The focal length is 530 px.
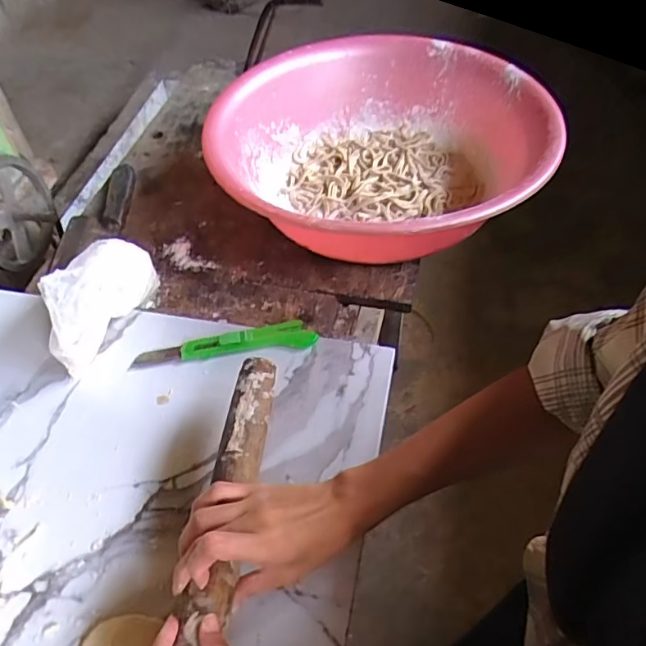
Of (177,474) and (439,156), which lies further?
(439,156)

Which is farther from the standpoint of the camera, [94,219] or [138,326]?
[94,219]

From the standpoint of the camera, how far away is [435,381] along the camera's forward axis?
154.3 cm

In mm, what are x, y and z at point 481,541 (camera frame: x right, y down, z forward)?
(365, 503, 1216)

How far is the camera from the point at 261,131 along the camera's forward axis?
2.380 ft

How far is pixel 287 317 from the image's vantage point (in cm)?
59.9

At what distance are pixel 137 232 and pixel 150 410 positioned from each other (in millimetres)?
282

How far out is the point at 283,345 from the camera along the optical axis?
56.2cm

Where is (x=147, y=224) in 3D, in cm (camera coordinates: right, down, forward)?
(-23.7, -13.3, 71.4)

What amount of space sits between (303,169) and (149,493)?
1.566 feet

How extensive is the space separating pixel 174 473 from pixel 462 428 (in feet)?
0.852

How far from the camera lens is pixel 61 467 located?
484 millimetres

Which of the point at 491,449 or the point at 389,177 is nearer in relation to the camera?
the point at 491,449

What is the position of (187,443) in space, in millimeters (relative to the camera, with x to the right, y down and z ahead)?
(-128, 113, 497)

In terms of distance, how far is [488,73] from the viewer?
717 millimetres

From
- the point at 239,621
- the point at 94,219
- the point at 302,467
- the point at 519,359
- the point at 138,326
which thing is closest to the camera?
the point at 239,621

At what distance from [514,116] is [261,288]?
38.8 centimetres

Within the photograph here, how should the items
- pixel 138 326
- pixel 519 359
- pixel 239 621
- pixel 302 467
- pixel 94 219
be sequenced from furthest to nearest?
pixel 519 359 > pixel 94 219 > pixel 138 326 > pixel 302 467 > pixel 239 621

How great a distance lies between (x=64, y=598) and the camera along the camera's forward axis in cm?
42.0

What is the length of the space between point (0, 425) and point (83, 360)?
0.098 metres

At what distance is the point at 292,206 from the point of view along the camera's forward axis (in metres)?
0.718

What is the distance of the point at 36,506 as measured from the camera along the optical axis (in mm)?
466

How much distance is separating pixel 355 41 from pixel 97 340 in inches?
21.51
